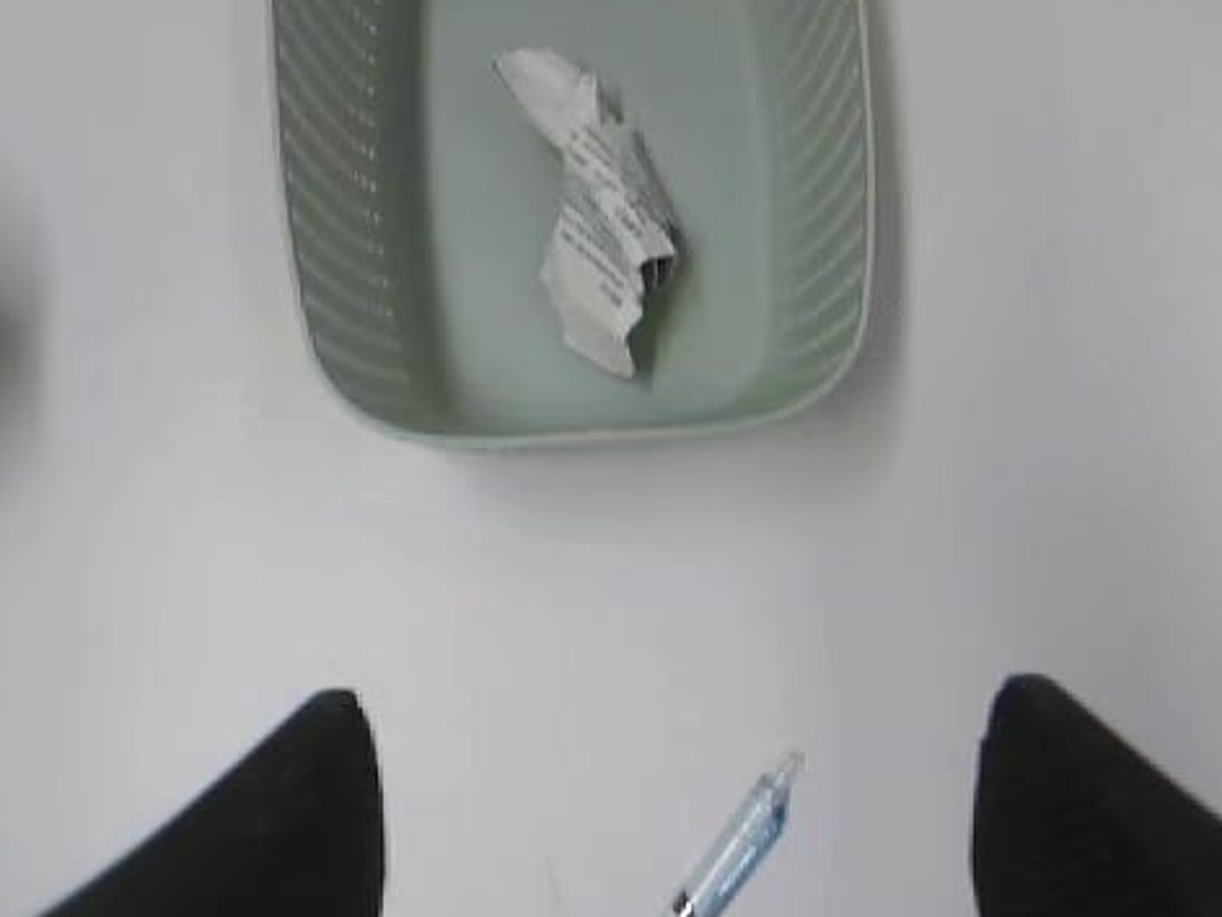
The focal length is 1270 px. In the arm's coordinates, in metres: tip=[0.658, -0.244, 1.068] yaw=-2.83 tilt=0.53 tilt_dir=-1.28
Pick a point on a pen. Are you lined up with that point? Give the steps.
Pen: pixel (754, 830)
Going straight down, the gripper lands at: (661, 685)
Gap right in the image ≈ 0.029 m
Gap up in the image ≈ -0.045 m
Image right, in the arm's axes = (cos(yaw), sin(yaw)) = (cos(-2.83), sin(-2.83)) = (-0.952, -0.307)
Image up, in the arm's axes = (-sin(yaw), cos(yaw)) = (0.307, -0.952)
Move = gap right * image right + gap up * image up = 0.029 * (-0.952, -0.307) + (-0.045) * (0.307, -0.952) = (-0.041, 0.034) m
Goal = tip + move = (0.658, -0.244) + (-0.041, 0.034) = (0.617, -0.210) m
Length of the move = sqrt((-0.041)^2 + 0.034^2) = 0.053 m
Lined up (within 0.02 m)? 0.053 >= 0.02, so no
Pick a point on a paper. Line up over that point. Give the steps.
Paper: pixel (609, 255)
Going straight down, the gripper lands at: (661, 685)
Gap right in the image ≈ -0.015 m
Gap up in the image ≈ 0.131 m
Image right, in the arm's axes = (cos(yaw), sin(yaw)) = (cos(-2.83), sin(-2.83)) = (-0.952, -0.307)
Image up, in the arm's axes = (-sin(yaw), cos(yaw)) = (0.307, -0.952)
Move = gap right * image right + gap up * image up = -0.015 * (-0.952, -0.307) + 0.131 * (0.307, -0.952) = (0.054, -0.120) m
Goal = tip + move = (0.658, -0.244) + (0.054, -0.120) = (0.712, -0.364) m
Length of the move = sqrt(0.054^2 + (-0.120)^2) = 0.132 m
Already lined up (within 0.02 m)? 0.132 >= 0.02, so no
